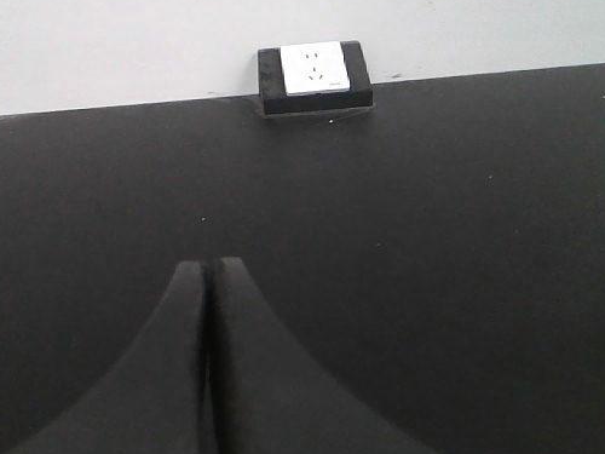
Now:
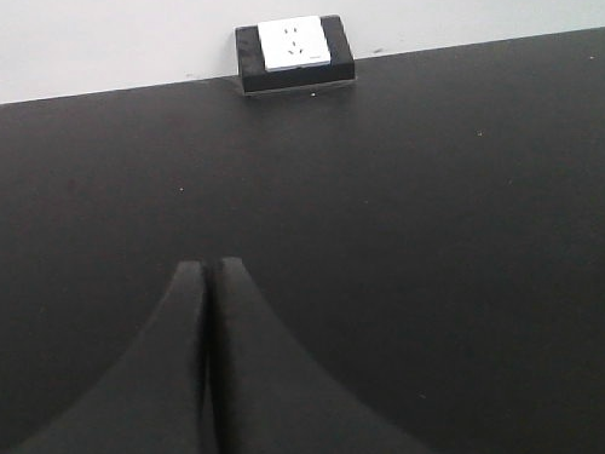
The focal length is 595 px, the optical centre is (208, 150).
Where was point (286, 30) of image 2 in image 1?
[307, 55]
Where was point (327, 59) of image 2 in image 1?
[346, 87]
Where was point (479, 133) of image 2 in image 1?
[489, 174]
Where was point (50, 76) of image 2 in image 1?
[77, 88]
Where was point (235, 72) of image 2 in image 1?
[256, 91]
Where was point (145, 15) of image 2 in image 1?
[172, 33]
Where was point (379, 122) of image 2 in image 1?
[393, 156]
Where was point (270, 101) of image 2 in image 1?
[289, 125]
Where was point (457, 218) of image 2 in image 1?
[463, 264]
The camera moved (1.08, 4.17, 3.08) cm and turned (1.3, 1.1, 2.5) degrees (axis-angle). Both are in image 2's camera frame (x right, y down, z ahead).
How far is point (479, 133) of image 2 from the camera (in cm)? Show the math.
Same point in image 1: (489, 174)
Lens distortion: small
With the camera's turn undone = (489, 174) rotated by (-1.3, -1.1, -2.5) degrees = (476, 175)
Parallax in y = 175 - 133 = 42 px
Pixels from centre = 175 - 150 = 25 px
Depth = (focal length × move down - pixels from centre × move ahead) / parallax = (595 × 4.17 - 25 × 3.08) / 42 = (2481.15 - 77) / 42 = 2404.15 / 42 = 57.2 cm
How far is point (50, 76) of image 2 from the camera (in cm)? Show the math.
Same point in image 1: (77, 88)
Lens distortion: small
With the camera's turn undone = (77, 88) rotated by (-1.3, -1.1, -2.5) degrees = (63, 107)
Parallax in y = 107 - 76 = 31 px
Pixels from centre = 107 - 150 = -43 px
Depth = (focal length × move down - pixels from centre × move ahead) / parallax = (595 × 4.17 - (-43) × 3.08) / 31 = (2481.15 - (-132.44)) / 31 = 2613.59 / 31 = 84.3 cm
